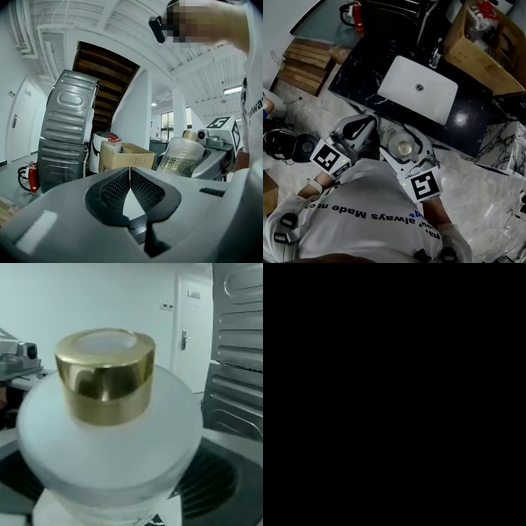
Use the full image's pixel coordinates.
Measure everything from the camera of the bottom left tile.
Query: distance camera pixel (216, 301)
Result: 82 cm
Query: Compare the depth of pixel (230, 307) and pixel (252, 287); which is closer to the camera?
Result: pixel (252, 287)
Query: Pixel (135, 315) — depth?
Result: 211 cm
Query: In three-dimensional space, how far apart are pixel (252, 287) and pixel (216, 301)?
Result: 24 cm
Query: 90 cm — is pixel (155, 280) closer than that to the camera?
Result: no
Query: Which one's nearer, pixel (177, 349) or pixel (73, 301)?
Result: pixel (73, 301)
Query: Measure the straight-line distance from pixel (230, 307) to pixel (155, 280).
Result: 177 cm
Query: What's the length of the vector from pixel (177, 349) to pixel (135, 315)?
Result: 92 cm
